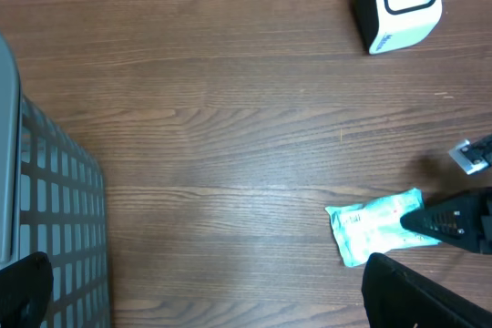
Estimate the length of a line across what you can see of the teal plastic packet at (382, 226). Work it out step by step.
Physical size ≈ 7.0 cm
Opposite edges: (375, 199), (389, 250)
Size in the image = √((389 - 375)² + (250 - 199)²) = 53 px
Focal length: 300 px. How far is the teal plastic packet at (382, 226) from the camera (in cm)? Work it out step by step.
Distance from the camera = focal length × physical size / size in the image = 300 × 7.0 / 53 = 39.6 cm
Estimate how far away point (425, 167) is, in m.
0.43
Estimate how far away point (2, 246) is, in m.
0.16
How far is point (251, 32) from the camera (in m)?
0.49
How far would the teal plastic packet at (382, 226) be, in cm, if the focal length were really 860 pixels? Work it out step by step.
Distance from the camera = focal length × physical size / size in the image = 860 × 7.0 / 53 = 113.6 cm
